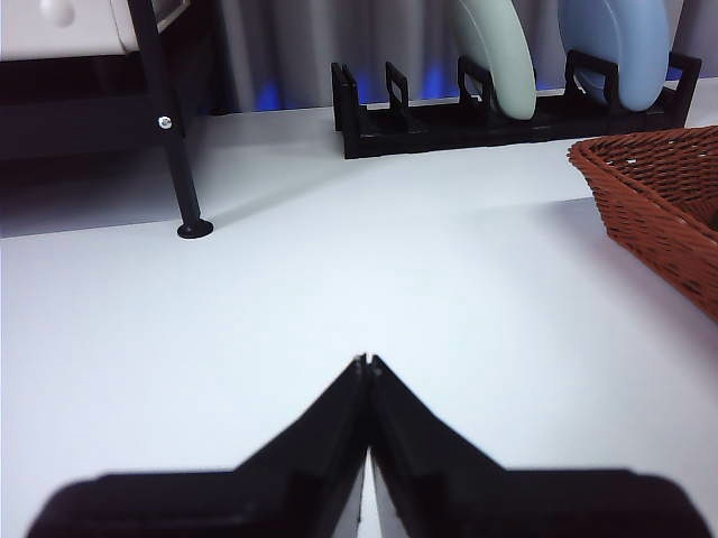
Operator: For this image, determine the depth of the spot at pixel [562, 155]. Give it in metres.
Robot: 0.56 metres.
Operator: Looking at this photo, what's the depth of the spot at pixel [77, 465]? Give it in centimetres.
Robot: 24 centimetres.
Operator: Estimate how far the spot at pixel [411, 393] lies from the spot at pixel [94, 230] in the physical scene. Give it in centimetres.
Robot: 41 centimetres.
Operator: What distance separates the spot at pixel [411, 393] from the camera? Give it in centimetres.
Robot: 11 centimetres.
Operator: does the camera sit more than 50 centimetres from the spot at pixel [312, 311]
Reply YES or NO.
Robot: NO.
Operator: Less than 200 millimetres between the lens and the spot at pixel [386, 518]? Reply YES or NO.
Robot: YES.
